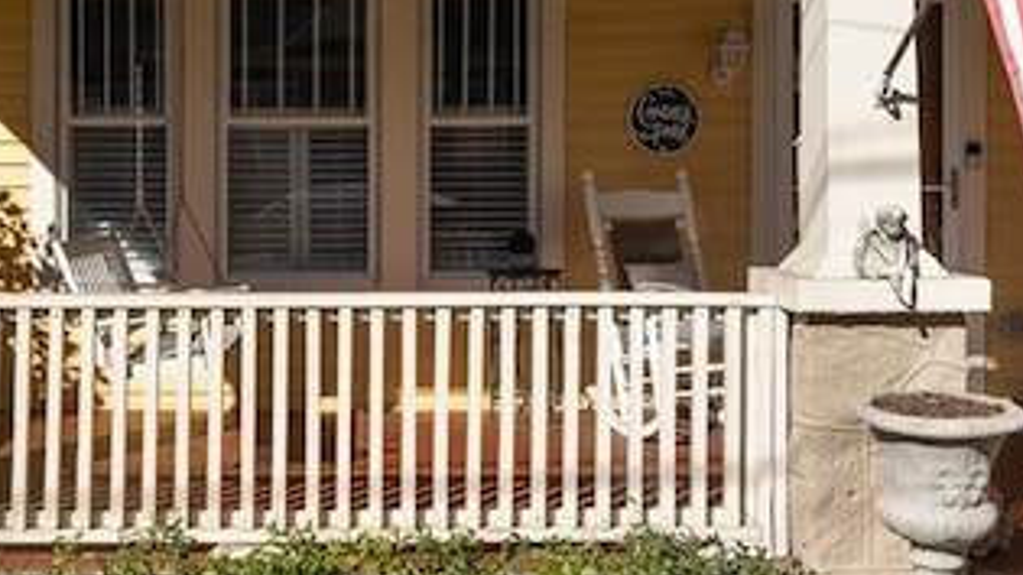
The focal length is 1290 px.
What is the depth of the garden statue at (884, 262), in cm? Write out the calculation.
Edges: (903, 208), (895, 300)
Real size ≈ 26.6 cm
Size in the image = √((903 - 895)² + (300 - 208)²) = 92 px
Distance from the camera = focal length · real size / size in the image = 1290 · 26.6 / 92 = 373.0 cm
